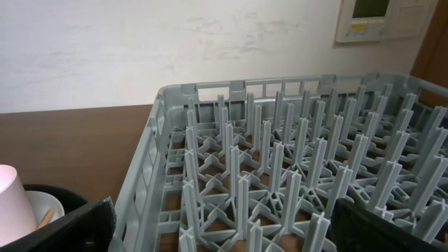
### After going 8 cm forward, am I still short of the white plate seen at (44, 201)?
Yes.

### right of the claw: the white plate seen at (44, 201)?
No.

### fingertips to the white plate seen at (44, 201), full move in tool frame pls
22.2 cm to the left / 13.2 cm down / 14.2 cm forward.

